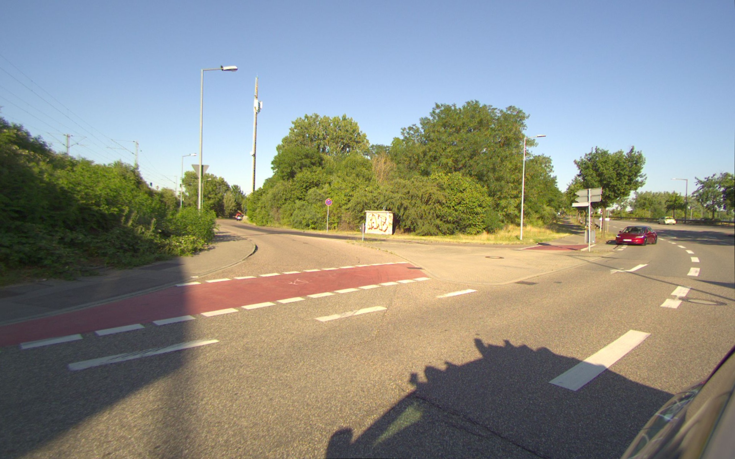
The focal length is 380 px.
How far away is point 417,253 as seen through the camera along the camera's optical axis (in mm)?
16808

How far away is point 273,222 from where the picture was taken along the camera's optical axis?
44.6 metres

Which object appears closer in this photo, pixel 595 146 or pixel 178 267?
pixel 178 267

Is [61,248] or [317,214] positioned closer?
[61,248]

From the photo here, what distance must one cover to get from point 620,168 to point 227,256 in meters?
34.4

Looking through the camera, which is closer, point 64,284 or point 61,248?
point 64,284

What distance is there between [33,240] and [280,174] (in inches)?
1699

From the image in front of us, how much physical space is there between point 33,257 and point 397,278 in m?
8.21

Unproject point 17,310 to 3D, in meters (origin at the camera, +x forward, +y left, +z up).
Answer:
(5.87, 5.34, -1.27)

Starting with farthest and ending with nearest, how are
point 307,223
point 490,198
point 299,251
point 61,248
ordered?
1. point 307,223
2. point 490,198
3. point 299,251
4. point 61,248

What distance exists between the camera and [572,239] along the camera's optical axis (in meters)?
32.6

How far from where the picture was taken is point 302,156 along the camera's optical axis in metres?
48.5

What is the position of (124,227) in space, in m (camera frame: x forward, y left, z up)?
(11.15, 6.99, -0.07)

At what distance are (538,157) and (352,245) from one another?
30.7 meters

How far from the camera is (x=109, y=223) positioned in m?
11.5

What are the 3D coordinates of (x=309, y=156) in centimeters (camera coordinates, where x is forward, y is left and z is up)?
(4818, 675, 835)

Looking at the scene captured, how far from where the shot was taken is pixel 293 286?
8.28 meters

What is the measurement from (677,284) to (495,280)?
463 cm

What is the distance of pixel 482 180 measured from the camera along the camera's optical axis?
38350mm

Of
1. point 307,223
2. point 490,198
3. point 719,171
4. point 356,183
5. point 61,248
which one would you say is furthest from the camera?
point 719,171

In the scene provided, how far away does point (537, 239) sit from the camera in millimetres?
30830

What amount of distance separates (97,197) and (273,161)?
4090 centimetres

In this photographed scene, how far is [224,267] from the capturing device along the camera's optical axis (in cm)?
1070
